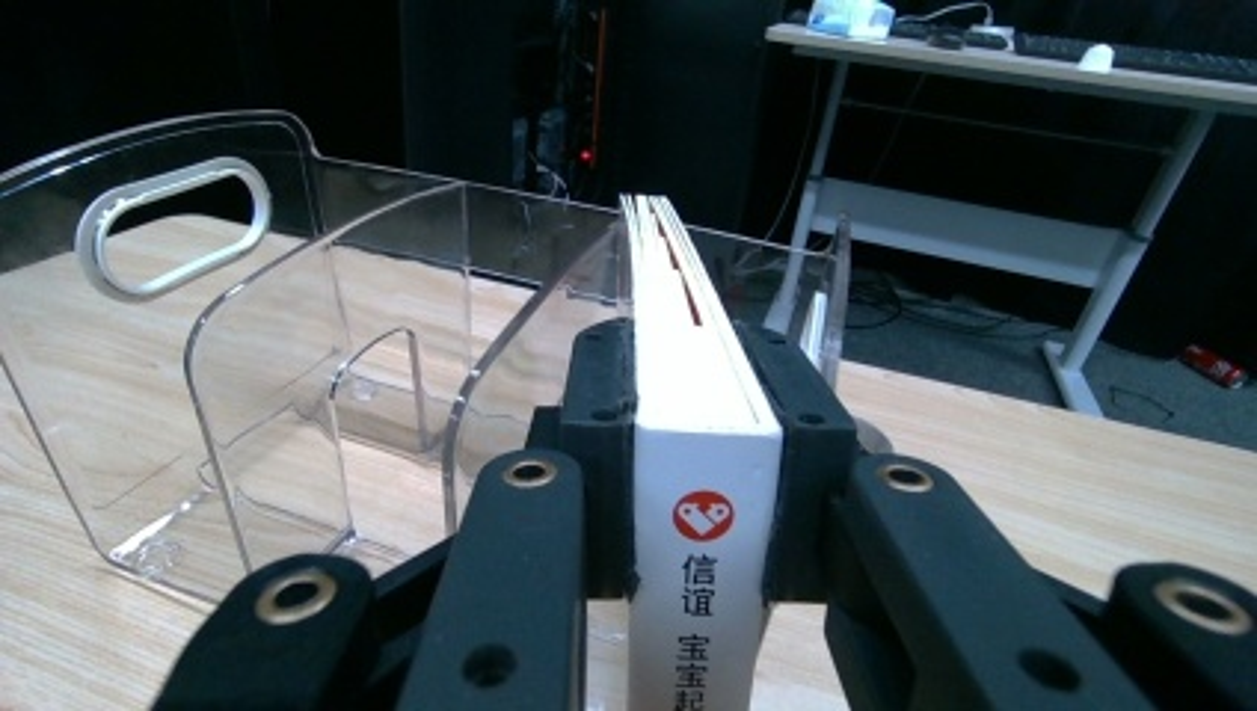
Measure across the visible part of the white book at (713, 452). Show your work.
Real span: about 1.7 cm
Endpoints: (635, 453), (778, 452)
Span in the image = sqrt((778 - 635)^2 + (453 - 452)^2) = 143 px
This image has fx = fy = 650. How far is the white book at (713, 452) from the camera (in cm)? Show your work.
Depth = focal length * real span / span in the image = 650 * 1.7 / 143 = 7.7 cm
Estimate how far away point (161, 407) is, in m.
0.251
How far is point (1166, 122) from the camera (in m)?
1.407
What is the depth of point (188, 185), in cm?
23.7
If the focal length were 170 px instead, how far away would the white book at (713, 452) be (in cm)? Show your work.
Depth = focal length * real span / span in the image = 170 * 1.7 / 143 = 2.0 cm
